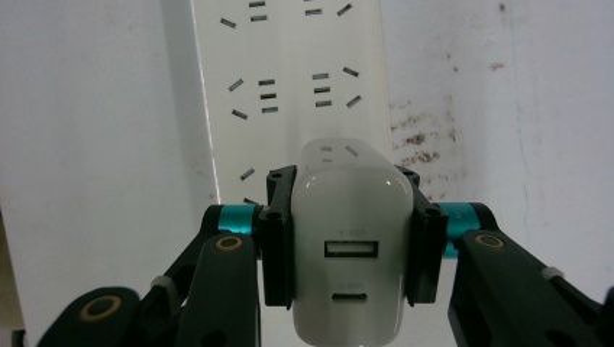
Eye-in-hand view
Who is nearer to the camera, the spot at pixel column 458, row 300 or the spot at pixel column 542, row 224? spot at pixel column 458, row 300
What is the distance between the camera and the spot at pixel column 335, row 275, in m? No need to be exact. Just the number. 0.08
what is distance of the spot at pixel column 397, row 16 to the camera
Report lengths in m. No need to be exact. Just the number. 0.17
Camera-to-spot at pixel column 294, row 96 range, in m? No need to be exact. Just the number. 0.15
